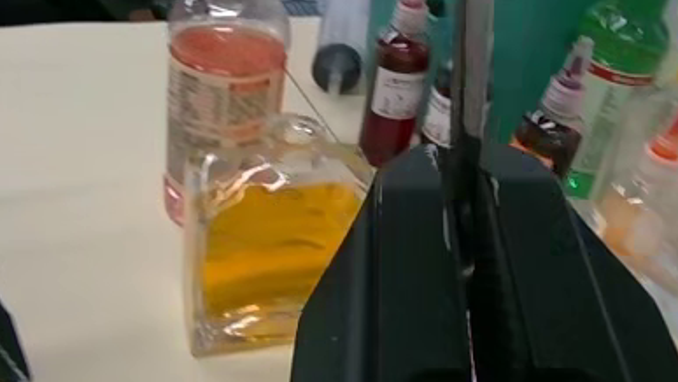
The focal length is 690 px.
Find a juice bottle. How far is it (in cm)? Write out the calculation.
Position in the image: (228, 20)
Edge pixels: (170, 48), (285, 50)
Size in the image = sqrt((285 - 170)^2 + (50 - 48)^2) = 115 px
True size: about 5.7 cm
Distance from the camera = focal length * true size / size in the image = 690 * 5.7 / 115 = 34.2 cm
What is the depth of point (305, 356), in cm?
6.5
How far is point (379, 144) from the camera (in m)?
0.470
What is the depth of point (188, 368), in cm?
31.4
